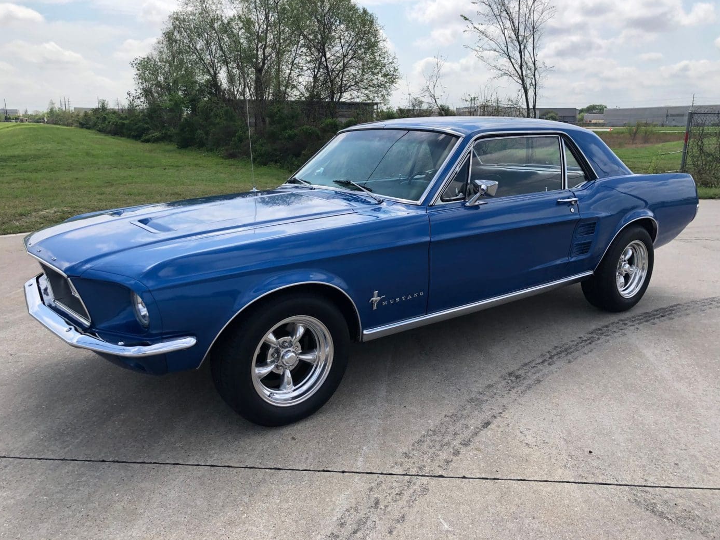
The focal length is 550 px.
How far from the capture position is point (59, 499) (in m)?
2.49

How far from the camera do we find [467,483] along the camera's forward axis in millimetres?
2615

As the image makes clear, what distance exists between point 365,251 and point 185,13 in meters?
34.0

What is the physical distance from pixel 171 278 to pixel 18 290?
3.79 m

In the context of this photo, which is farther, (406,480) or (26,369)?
(26,369)

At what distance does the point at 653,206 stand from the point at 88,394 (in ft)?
15.5

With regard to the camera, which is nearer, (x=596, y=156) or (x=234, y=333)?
(x=234, y=333)

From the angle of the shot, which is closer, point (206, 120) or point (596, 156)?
point (596, 156)

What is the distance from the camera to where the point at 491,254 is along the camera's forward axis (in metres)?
3.75

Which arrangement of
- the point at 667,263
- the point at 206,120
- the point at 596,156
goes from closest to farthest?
1. the point at 596,156
2. the point at 667,263
3. the point at 206,120

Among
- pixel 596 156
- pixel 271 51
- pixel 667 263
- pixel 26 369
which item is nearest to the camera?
pixel 26 369

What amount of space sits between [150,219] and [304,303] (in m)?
1.15

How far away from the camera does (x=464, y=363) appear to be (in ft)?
12.9

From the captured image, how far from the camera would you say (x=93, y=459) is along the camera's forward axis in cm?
279

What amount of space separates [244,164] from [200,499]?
68.7 ft

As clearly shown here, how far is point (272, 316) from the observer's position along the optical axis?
2841mm

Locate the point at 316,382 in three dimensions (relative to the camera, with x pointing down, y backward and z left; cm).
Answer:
(65, -319, 25)

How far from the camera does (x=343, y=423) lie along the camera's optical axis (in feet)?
10.3

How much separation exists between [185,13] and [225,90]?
5399 millimetres

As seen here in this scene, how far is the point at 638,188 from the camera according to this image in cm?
475

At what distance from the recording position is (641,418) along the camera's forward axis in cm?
318

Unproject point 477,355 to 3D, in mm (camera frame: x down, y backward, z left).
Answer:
(633, -4063, -871)

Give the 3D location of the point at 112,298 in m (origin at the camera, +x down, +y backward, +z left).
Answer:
(0.14, -2.67, 1.20)
